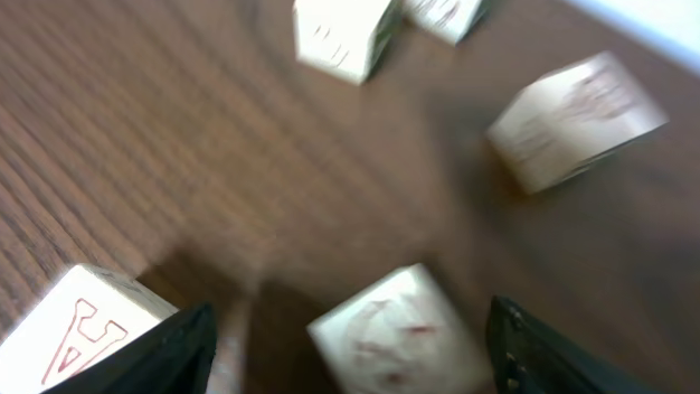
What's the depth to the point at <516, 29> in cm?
16.6
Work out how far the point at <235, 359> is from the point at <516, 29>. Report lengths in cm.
17.7
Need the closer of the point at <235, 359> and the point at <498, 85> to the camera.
point at <235, 359>
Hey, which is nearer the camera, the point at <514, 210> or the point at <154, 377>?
point at <154, 377>
